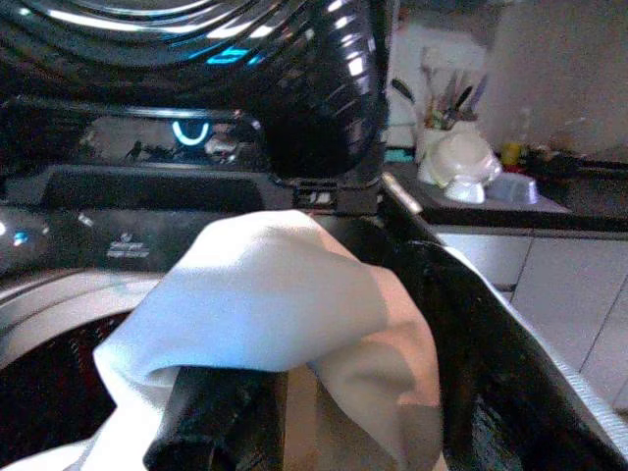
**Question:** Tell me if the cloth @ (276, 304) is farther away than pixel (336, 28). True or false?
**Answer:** False.

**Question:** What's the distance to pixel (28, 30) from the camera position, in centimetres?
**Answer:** 32.7 centimetres.

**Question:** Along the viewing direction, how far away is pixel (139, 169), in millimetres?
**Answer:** 378 millimetres.

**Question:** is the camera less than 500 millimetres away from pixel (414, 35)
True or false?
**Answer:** False.

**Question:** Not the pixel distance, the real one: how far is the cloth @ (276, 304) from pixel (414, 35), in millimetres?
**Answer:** 1127 millimetres.

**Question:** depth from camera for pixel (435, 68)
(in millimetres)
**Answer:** 1081 millimetres.

